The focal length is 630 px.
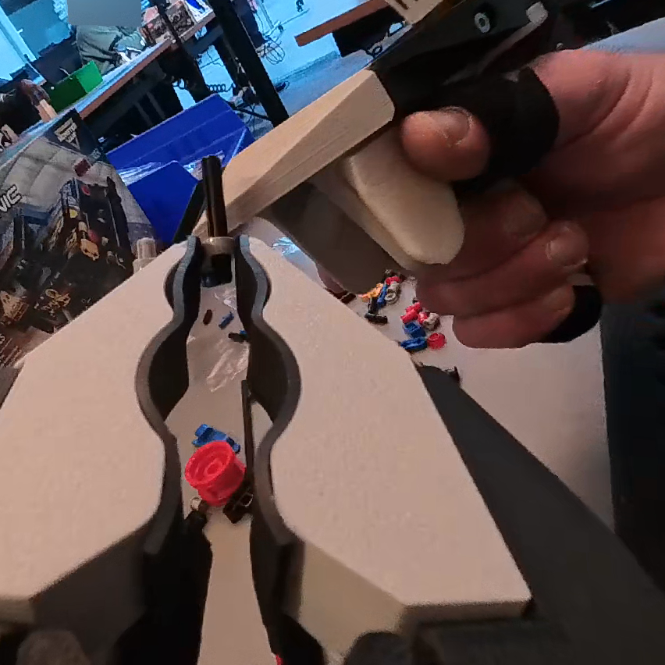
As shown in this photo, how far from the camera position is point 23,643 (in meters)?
0.057

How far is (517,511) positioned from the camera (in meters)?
0.079

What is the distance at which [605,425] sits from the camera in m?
0.292

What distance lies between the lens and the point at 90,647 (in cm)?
6.7

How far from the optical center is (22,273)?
0.422m

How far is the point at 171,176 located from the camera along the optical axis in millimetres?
574

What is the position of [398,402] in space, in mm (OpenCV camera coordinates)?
(8, 9, 92)

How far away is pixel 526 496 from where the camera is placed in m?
0.081

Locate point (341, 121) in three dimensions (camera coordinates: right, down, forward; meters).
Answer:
(0.000, -0.055, 0.163)

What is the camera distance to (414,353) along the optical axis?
381 mm

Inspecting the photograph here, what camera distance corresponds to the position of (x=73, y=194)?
49.2cm
